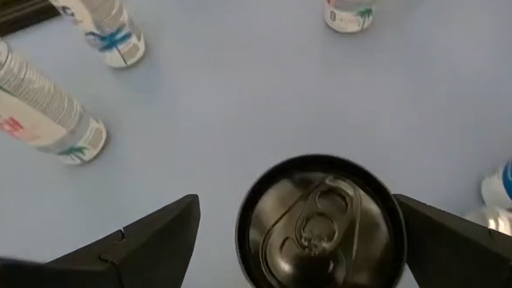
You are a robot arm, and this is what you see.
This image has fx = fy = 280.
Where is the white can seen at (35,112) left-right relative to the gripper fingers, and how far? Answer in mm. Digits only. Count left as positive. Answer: 206
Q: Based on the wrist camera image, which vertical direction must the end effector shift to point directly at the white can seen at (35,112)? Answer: up
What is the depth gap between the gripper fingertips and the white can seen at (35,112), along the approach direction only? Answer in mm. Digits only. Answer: 134
